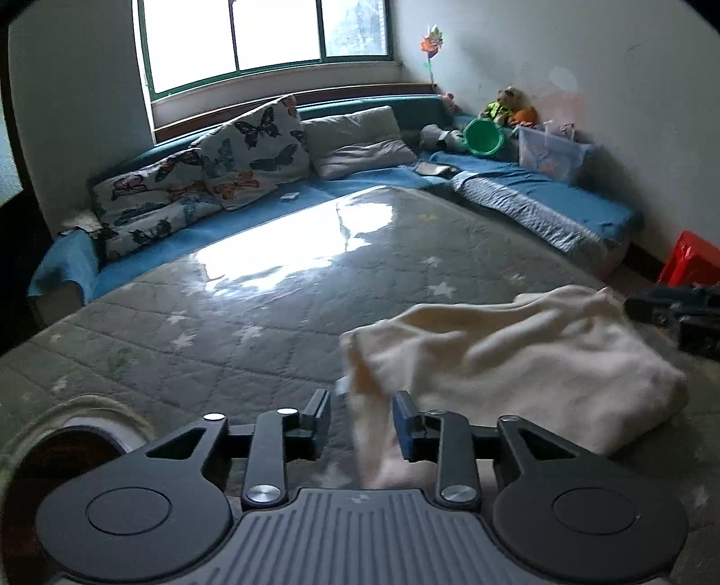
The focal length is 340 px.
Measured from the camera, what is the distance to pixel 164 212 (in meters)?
1.284

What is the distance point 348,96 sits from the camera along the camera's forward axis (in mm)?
1988

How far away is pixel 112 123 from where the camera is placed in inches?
45.61

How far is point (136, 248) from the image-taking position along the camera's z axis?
120.1 cm

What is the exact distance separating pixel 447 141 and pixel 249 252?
6.190ft

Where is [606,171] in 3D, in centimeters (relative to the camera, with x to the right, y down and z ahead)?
(137.9, -84.3, 140.5)

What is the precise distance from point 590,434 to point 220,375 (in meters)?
0.286

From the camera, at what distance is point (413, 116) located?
1943 mm

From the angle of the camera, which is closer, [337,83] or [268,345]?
[268,345]

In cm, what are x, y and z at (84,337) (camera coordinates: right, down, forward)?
(-35.1, 2.3, 31.1)

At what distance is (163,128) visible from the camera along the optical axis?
1500 millimetres

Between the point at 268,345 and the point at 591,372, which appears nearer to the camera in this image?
the point at 591,372

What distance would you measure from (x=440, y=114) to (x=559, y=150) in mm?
980

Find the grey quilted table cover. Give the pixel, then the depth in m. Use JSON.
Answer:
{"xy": [224, 315], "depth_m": 0.323}

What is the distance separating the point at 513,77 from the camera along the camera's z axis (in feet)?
5.260

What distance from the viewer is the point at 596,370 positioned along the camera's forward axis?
0.209 meters

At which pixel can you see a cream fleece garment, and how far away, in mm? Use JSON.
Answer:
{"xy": [517, 360], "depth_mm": 228}

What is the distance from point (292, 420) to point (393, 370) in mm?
124

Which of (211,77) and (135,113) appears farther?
(211,77)
